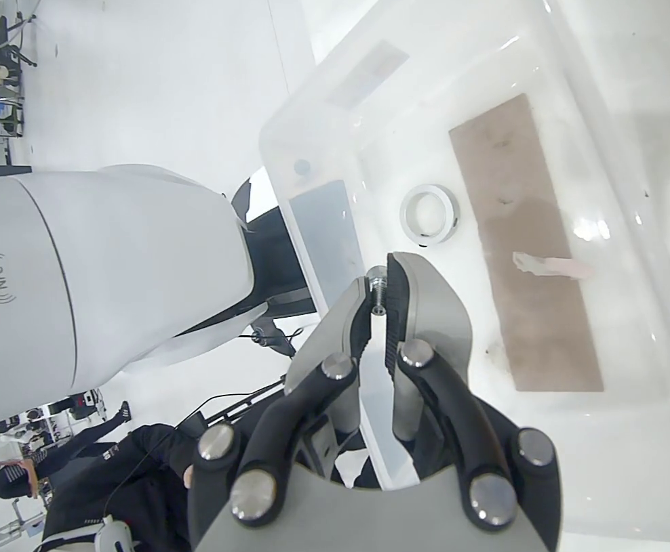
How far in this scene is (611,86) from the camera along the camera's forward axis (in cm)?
16.0

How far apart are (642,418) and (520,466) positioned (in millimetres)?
218

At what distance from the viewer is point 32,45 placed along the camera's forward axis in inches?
110.20

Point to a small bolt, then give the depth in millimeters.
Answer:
(374, 278), 122 millimeters

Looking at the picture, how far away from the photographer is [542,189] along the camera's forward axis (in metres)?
0.197

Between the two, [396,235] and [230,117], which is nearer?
[396,235]

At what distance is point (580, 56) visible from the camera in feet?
0.547

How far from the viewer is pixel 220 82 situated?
1.489m

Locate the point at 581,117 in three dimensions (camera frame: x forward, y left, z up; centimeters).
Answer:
(17.4, -16.4, 10.6)

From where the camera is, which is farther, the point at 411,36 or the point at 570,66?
the point at 411,36

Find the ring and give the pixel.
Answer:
(428, 214)

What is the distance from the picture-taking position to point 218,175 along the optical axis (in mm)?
1615

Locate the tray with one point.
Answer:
[277, 135]

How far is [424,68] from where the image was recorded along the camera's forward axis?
0.234 metres

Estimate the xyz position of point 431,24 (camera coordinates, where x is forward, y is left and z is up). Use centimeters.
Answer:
(22.2, -7.7, 19.9)

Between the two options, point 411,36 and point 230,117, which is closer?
point 411,36

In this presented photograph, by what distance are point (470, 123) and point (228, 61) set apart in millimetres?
1579

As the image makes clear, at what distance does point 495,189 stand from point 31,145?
4.225 meters

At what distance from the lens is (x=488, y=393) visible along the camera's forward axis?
0.251 m

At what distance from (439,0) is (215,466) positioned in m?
0.308
